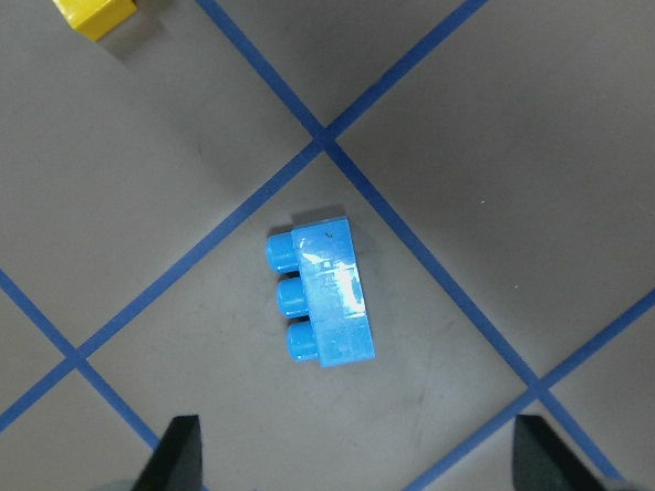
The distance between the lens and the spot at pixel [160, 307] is 0.368 m.
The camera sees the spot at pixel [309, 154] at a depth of 0.345 m.
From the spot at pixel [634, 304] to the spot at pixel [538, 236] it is 0.085 m.
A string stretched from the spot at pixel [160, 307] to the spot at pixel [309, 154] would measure 0.151 m.
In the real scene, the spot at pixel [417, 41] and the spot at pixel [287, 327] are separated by 0.212 m, point to point.
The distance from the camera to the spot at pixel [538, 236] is 0.352 m.
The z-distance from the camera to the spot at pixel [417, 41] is 0.329 m.
